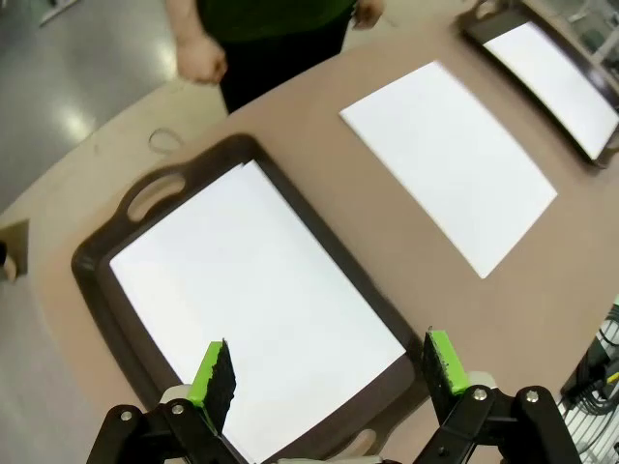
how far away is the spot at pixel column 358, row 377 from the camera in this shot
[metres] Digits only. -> 0.365
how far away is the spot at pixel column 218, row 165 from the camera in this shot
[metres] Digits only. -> 0.428
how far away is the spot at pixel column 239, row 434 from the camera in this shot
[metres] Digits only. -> 0.339
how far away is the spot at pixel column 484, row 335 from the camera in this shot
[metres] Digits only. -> 0.385
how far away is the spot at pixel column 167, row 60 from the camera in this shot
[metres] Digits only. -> 1.558
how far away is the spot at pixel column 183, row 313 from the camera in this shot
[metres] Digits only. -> 0.379
